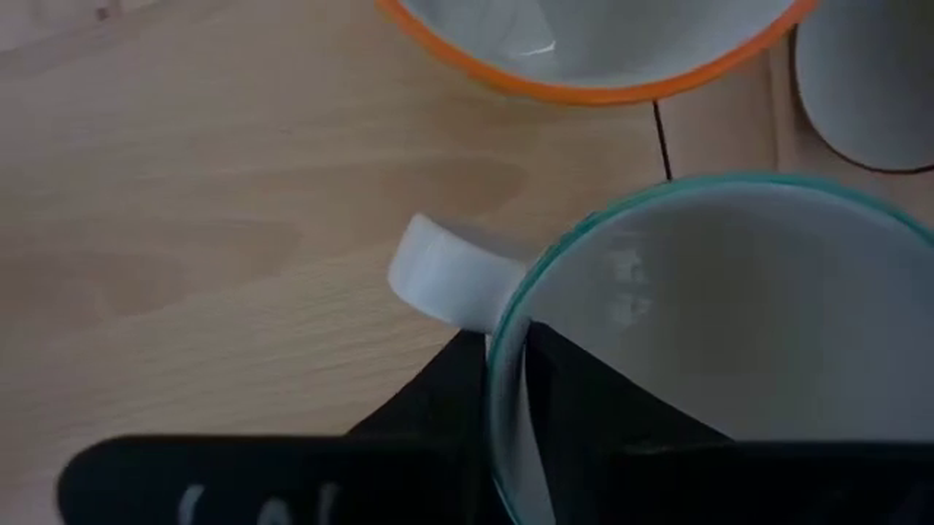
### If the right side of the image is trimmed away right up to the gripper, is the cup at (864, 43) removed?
yes

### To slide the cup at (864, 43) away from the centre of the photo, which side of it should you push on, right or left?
left

